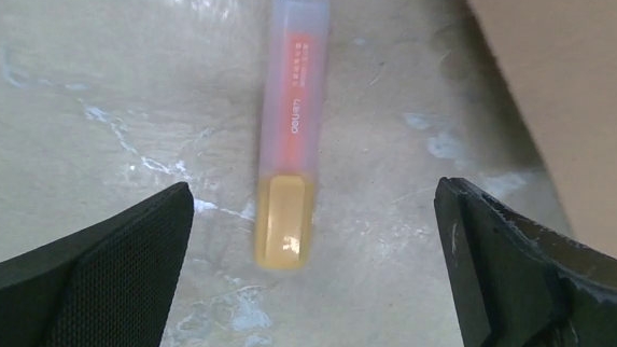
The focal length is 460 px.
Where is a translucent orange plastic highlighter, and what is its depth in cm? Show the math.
Pixel: (296, 78)
Opposite edges: (261, 127), (319, 132)
Size in the image = √((319 - 261)² + (132 - 127)²) = 58 px
True size ≈ 2.4 cm
Depth = focal length × true size / size in the image = 460 × 2.4 / 58 = 19.0 cm
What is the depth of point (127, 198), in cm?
19.6
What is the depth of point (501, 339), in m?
0.107
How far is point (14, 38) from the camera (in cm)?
17.8
